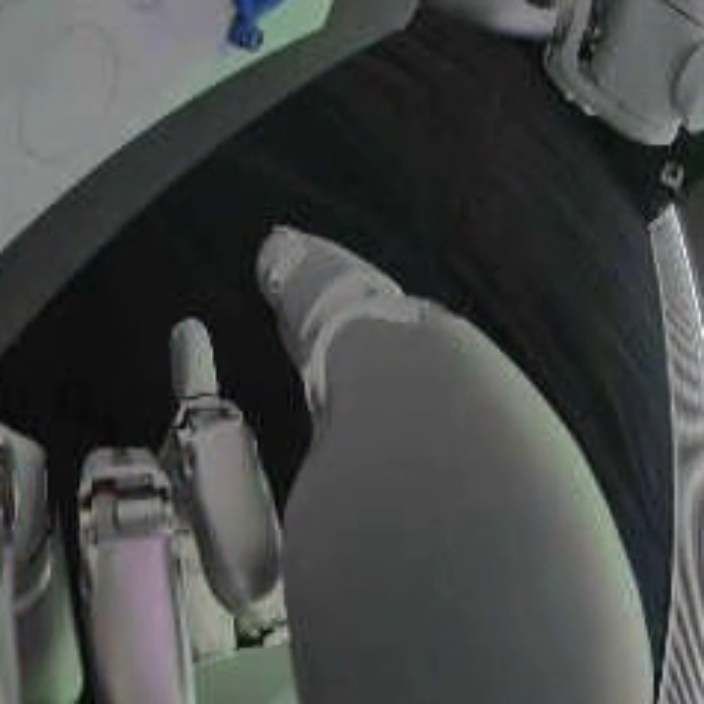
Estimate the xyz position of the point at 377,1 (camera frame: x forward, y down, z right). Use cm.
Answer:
(48.5, -39.1, 4.5)

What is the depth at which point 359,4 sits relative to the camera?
44.0cm

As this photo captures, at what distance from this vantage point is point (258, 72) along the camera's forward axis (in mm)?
345

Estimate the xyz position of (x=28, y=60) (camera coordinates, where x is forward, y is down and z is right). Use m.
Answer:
(0.119, -0.107, -0.133)

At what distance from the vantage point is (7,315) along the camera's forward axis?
7.82 inches

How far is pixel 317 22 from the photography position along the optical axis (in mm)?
364

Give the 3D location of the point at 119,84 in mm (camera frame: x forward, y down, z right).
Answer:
(185, -127, -126)

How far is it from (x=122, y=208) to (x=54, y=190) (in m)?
0.093

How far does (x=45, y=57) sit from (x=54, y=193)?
2.89 inches

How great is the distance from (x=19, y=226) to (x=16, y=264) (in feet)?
0.107

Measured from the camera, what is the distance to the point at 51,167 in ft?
0.556

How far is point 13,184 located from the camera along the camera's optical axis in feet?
0.488

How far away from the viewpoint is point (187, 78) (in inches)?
9.56

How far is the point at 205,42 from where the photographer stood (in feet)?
0.768

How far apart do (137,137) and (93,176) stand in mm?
41

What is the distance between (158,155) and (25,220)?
0.430ft

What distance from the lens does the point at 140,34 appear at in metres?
0.176
